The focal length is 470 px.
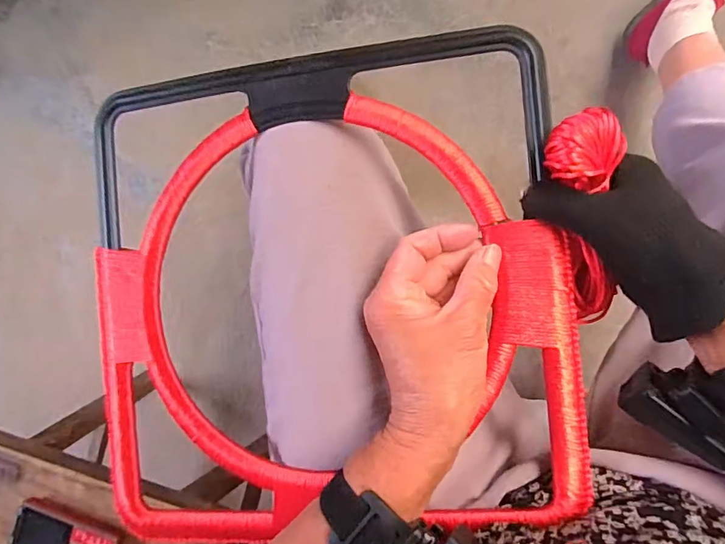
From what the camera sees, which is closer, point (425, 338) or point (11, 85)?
point (425, 338)

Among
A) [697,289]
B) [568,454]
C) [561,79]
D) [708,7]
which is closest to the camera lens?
[697,289]

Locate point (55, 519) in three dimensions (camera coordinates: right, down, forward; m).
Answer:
(-0.354, 0.287, 0.556)

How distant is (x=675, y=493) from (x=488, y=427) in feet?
0.410

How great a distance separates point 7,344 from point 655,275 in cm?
120.3

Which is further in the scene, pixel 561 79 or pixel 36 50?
pixel 36 50

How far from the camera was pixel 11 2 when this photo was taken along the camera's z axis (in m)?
1.063

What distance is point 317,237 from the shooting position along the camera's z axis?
31.1cm

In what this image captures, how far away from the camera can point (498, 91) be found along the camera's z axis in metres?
0.801

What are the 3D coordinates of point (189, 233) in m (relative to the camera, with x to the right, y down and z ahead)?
(-0.326, -0.073, 0.900)

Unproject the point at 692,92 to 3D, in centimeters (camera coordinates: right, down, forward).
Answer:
(39.1, -21.2, 53.4)

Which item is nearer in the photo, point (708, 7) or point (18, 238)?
point (708, 7)

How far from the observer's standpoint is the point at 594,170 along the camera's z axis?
258mm

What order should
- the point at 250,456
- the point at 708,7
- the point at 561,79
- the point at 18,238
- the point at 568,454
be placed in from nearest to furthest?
the point at 568,454 → the point at 250,456 → the point at 708,7 → the point at 561,79 → the point at 18,238

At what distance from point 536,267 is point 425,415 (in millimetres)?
117

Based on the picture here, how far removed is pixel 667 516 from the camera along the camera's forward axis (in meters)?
0.261

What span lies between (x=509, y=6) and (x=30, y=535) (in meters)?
1.025

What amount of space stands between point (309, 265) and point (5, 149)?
116.6 centimetres

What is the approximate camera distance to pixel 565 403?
11.70 inches

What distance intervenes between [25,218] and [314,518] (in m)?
1.029

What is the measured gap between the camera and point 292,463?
0.337 m

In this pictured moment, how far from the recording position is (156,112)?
935 mm

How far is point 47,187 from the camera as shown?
102.5 centimetres
